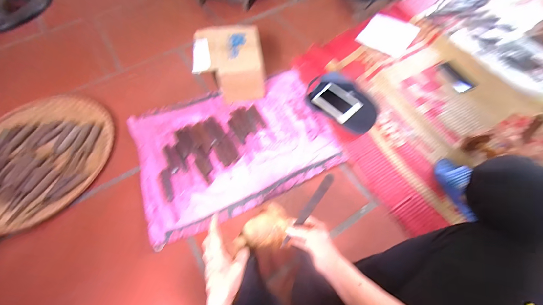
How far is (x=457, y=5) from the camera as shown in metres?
1.077

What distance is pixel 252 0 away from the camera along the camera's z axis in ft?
3.680

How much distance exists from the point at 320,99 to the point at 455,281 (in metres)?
0.635

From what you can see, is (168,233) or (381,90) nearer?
(168,233)

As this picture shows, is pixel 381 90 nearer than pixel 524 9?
Yes

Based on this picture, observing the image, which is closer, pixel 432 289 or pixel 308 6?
pixel 432 289

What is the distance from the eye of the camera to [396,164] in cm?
74.8

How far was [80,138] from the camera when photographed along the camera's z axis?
81.8cm

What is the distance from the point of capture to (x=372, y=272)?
0.461 metres

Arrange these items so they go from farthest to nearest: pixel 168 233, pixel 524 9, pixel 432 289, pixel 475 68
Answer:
pixel 524 9, pixel 475 68, pixel 168 233, pixel 432 289

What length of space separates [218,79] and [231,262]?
58.8 centimetres

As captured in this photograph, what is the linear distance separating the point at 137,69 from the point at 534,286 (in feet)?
4.525

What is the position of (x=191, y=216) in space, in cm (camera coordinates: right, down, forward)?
(-24.0, 19.1, 69.3)

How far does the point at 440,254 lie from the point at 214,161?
0.623m

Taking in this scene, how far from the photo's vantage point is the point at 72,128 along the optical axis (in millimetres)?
844

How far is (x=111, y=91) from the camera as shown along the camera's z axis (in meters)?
0.959

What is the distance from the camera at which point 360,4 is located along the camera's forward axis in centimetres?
109.4

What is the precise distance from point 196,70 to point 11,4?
3.757 feet

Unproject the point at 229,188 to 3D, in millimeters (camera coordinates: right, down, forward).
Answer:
(-132, 113, 730)

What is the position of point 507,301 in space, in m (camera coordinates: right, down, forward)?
(0.353, 0.223, 0.347)

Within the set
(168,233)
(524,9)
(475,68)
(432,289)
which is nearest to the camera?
(432,289)

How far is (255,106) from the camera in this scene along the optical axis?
0.876 meters

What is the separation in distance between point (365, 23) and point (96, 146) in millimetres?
1214
